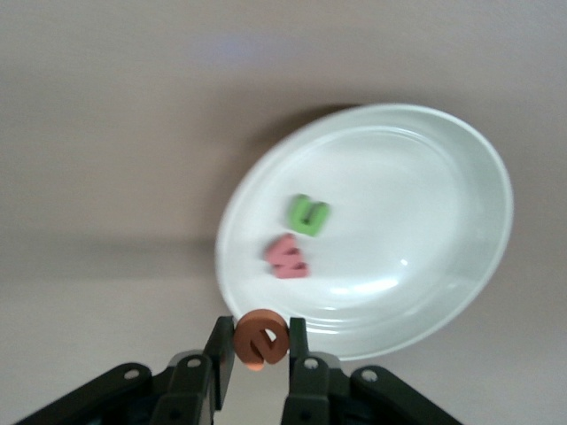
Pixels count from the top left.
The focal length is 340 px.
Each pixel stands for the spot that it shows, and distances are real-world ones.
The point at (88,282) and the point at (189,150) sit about 121 mm from each other.
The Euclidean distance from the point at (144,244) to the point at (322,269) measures 126 mm.
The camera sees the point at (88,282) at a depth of 235 mm.
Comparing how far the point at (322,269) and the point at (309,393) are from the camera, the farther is the point at (322,269).
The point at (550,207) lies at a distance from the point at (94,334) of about 361 mm.
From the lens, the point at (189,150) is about 203 mm away.
